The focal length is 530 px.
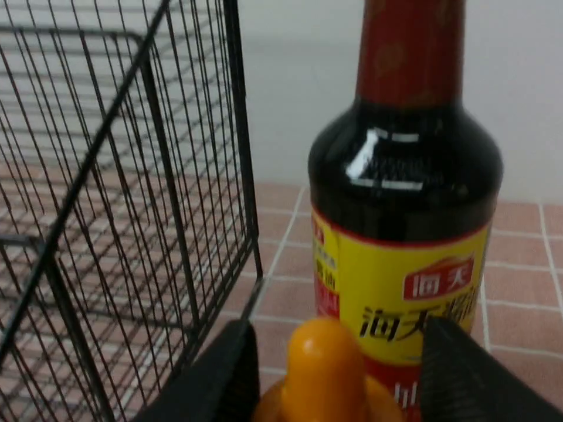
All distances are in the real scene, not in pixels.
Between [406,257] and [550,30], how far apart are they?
10.13 inches

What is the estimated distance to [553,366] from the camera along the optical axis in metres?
0.30

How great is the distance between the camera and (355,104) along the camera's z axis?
174mm

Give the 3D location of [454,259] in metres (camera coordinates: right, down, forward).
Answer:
(0.056, 0.016, 0.170)

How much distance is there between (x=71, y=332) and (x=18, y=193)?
1.244 feet

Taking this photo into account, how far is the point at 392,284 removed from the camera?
175 millimetres

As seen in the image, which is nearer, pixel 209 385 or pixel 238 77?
pixel 209 385

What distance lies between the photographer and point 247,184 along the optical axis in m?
0.32

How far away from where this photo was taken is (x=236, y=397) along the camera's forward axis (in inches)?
3.76

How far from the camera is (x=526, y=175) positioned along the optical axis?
1.336 feet

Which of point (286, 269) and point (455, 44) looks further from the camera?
point (286, 269)

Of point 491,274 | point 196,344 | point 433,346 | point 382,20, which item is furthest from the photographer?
point 491,274

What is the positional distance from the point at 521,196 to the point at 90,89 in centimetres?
36.4

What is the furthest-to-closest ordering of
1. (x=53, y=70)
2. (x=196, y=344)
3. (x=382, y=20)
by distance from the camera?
(x=53, y=70) → (x=196, y=344) → (x=382, y=20)

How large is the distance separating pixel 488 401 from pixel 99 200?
44.9cm

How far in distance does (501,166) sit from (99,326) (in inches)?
11.06

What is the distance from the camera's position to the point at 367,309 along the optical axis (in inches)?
7.25

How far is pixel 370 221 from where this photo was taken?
164mm

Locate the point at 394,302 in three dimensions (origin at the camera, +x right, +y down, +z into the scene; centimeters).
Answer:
(3.9, 3.1, 17.8)

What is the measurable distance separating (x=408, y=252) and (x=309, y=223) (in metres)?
0.27

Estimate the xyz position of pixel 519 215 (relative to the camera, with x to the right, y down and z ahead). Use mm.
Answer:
(196, 4, 425)

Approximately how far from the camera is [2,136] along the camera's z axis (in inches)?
20.74

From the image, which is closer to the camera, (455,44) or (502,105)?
(455,44)
